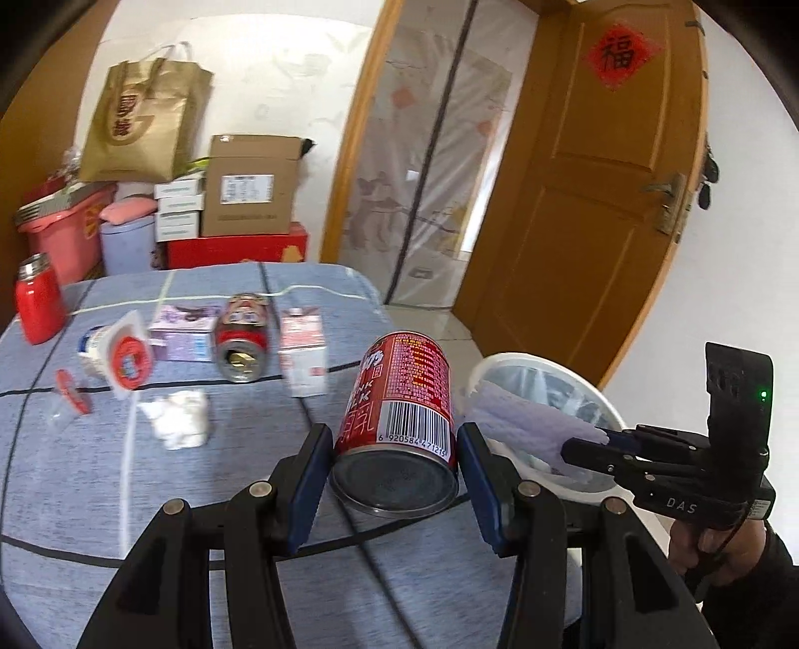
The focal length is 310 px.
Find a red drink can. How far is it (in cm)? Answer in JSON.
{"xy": [402, 409], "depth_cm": 11.3}
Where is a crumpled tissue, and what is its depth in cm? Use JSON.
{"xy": [180, 419], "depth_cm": 16.7}
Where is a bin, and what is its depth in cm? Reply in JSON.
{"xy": [549, 364], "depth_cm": 41.3}
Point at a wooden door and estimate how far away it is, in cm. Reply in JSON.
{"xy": [599, 199], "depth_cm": 72.1}
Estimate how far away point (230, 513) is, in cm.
6.3
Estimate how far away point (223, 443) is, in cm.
19.7
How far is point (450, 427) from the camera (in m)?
0.118
